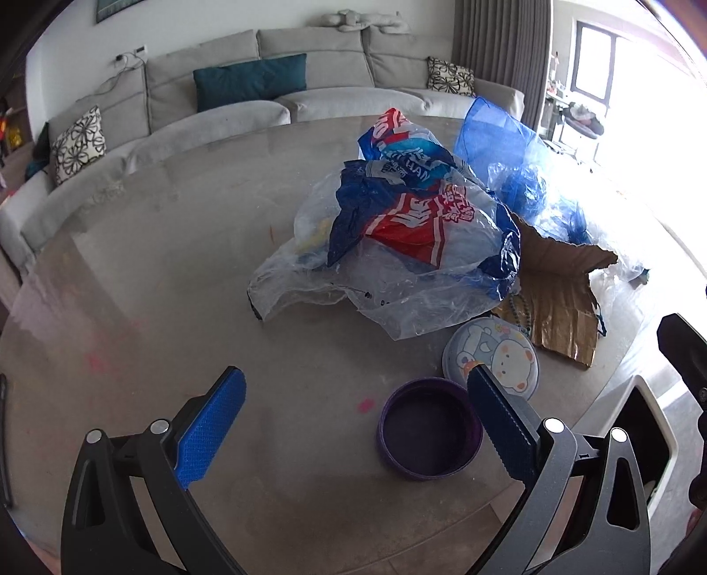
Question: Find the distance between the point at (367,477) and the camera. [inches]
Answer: 3.8 inches, roughly.

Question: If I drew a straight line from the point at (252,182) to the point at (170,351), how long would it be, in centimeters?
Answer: The distance is about 22.4 centimeters.

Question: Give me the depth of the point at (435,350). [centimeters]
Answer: It's about 13.9 centimeters away.

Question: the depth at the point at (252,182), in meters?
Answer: Maybe 0.283 meters.

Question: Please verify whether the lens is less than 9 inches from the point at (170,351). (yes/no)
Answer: Yes

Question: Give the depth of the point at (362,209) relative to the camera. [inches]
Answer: Around 4.9 inches.

